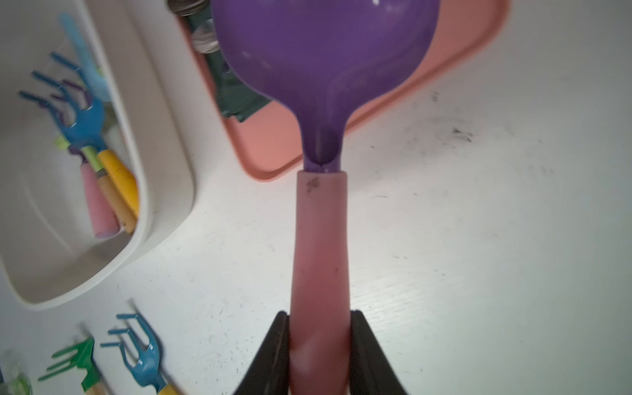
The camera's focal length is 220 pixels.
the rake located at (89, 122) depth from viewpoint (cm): 27.6
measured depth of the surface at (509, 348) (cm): 19.0
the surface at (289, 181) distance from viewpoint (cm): 24.2
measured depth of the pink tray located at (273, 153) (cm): 24.3
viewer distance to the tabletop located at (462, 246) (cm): 19.6
